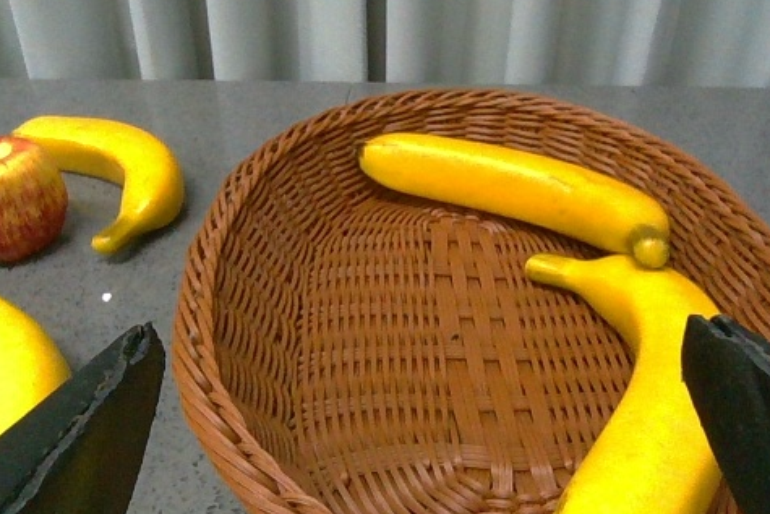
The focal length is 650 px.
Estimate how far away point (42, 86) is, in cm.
64.4
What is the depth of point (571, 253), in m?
0.36
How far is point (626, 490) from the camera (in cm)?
20.4
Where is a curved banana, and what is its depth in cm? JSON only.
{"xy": [633, 427], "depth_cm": 22.5}
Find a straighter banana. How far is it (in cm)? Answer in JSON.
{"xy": [513, 188], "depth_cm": 37.0}
